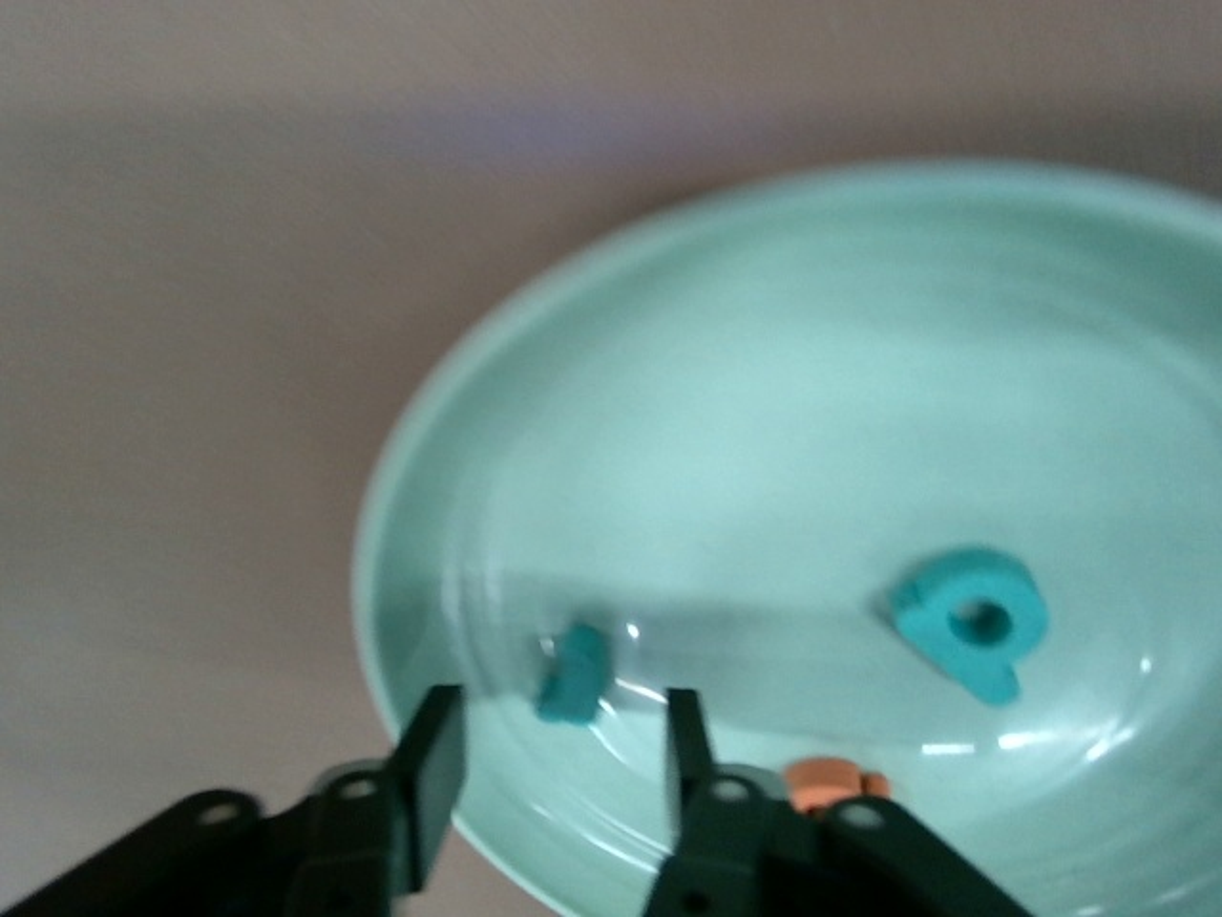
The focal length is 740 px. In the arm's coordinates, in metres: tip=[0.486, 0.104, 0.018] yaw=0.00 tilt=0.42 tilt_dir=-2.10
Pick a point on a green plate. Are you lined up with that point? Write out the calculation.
Green plate: at (804, 478)
Going straight down, the gripper lands at: (575, 705)
Error right in the picture ≈ 0.045 m
Error up in the picture ≈ 0.061 m
Picture right, in the arm's axes = (cos(yaw), sin(yaw)) = (cos(0.00), sin(0.00)) = (1.000, 0.000)
Picture up, in the arm's axes = (-sin(yaw), cos(yaw)) = (0.000, 1.000)
Move = error right × picture right + error up × picture up = 0.045 × (1.000, 0.000) + 0.061 × (0.000, 1.000) = (0.045, 0.061) m
New position = tip + move = (0.486, 0.104) + (0.045, 0.061) = (0.531, 0.165) m
Length of the move = √(0.045² + 0.061²) = 0.076 m
Lined up (within 0.02 m)? 0.076 ≥ 0.02, so no
